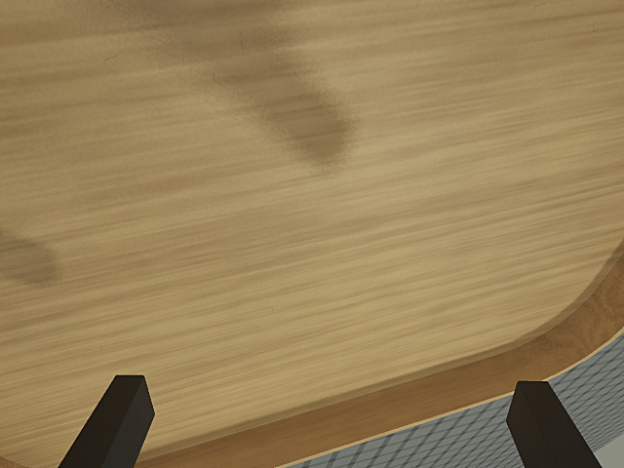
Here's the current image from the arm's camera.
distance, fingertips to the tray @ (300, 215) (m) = 0.054
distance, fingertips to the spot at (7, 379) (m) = 0.115
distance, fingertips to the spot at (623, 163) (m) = 0.144
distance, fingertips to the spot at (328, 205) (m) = 0.057
